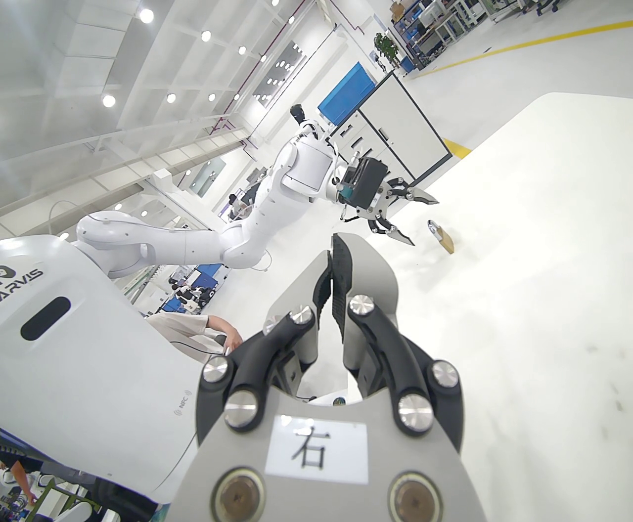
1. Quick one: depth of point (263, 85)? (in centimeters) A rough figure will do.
roughly 579 centimeters
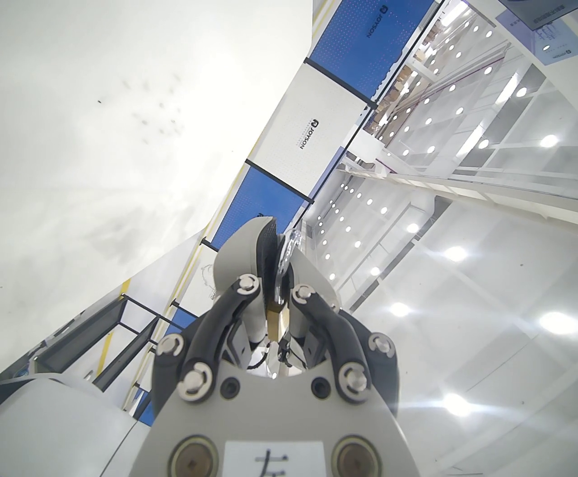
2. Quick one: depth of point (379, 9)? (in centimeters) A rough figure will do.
roughly 225 centimeters
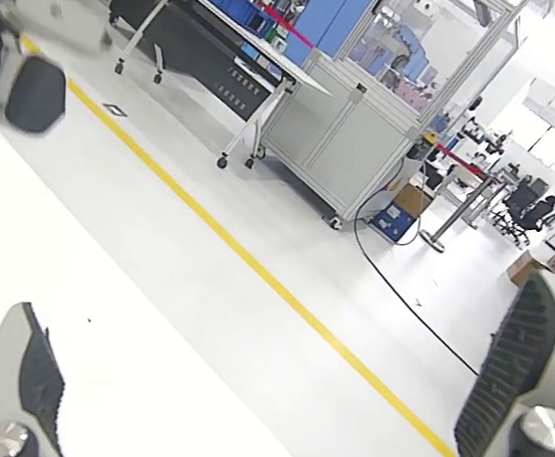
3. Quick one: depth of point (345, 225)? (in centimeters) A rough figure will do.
roughly 376 centimeters
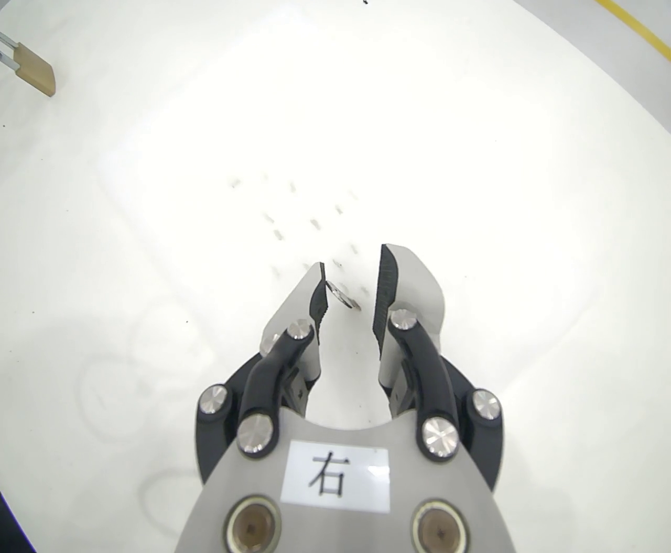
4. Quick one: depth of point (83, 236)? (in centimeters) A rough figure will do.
roughly 20 centimeters
